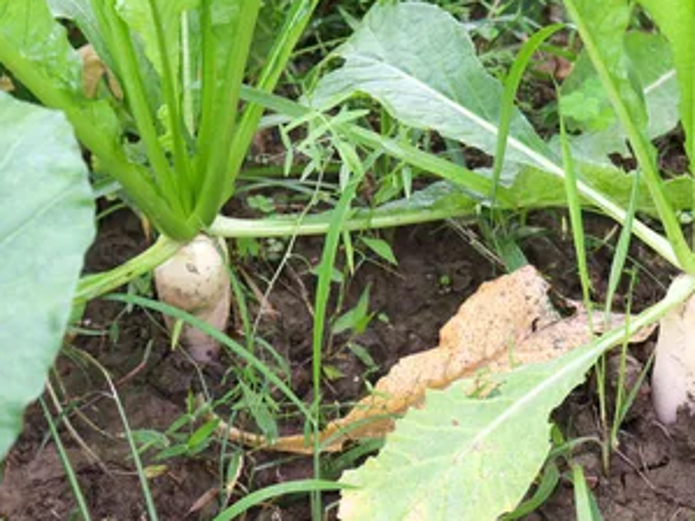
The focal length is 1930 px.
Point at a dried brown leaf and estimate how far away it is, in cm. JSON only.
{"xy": [461, 354], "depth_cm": 129.0}
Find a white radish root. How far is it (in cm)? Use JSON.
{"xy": [689, 357], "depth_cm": 125.7}
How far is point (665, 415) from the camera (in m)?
1.285
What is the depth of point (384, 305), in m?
1.386
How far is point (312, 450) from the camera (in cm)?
126.3
